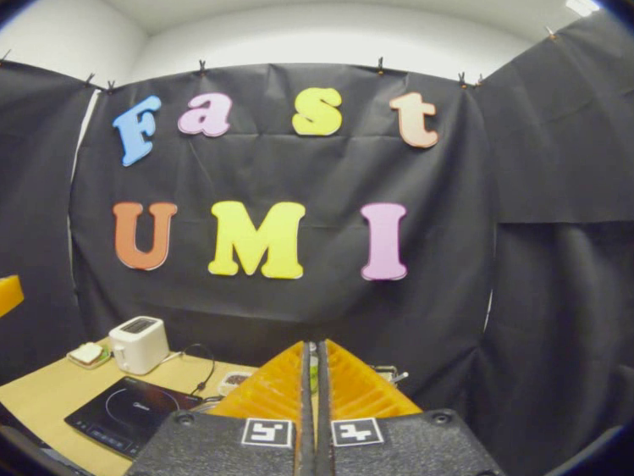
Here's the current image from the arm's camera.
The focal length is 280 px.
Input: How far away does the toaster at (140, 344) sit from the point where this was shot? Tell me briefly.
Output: The range from the camera to the toaster at (140, 344) is 25.6 in.
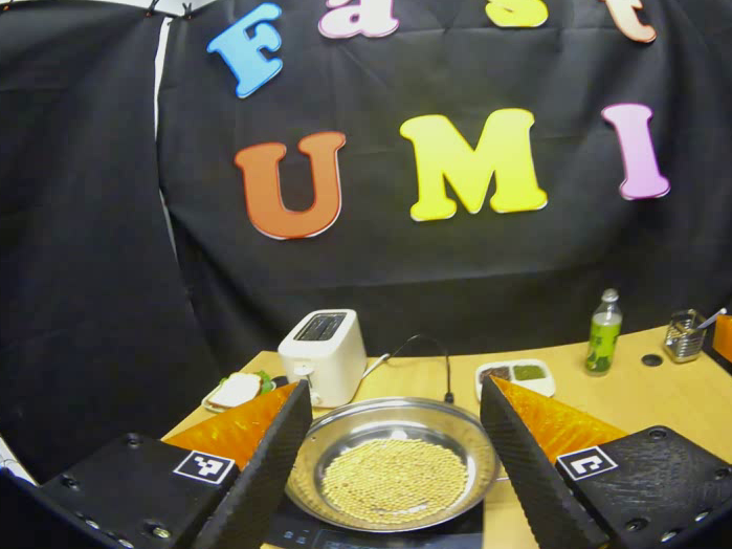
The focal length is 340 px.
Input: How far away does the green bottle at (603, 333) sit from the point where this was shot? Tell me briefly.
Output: The range from the camera to the green bottle at (603, 333) is 19.2 in.
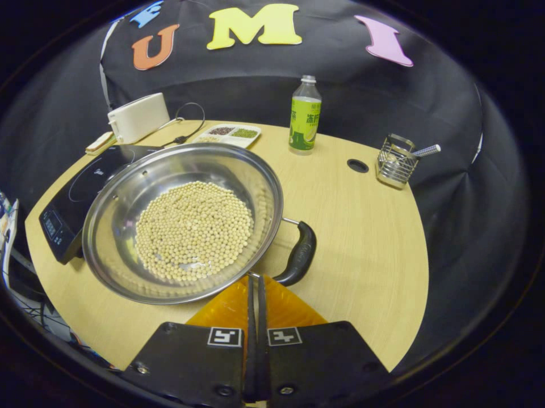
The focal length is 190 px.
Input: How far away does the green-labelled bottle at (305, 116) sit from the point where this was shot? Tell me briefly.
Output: The range from the camera to the green-labelled bottle at (305, 116) is 13.4 in.
